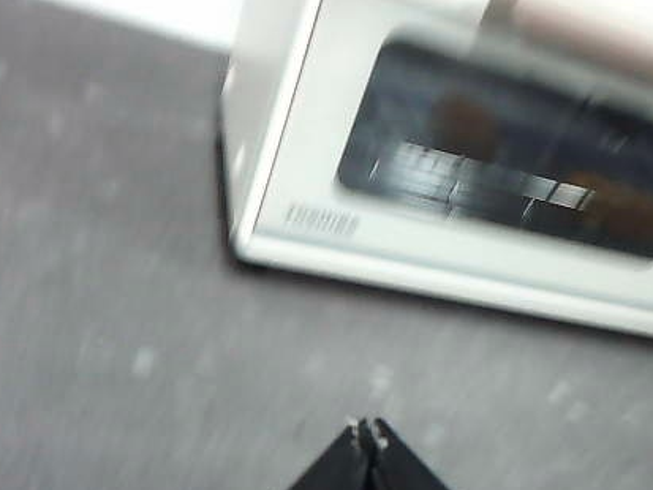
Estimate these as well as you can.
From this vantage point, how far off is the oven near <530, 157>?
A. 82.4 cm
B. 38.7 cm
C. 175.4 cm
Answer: B
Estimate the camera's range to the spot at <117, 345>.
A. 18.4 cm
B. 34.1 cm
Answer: B
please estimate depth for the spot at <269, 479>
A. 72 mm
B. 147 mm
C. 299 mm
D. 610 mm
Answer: C
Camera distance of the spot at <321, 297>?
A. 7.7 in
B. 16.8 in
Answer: B
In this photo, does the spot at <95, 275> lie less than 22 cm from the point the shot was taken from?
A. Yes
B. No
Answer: B
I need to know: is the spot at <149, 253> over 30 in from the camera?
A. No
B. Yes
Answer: A
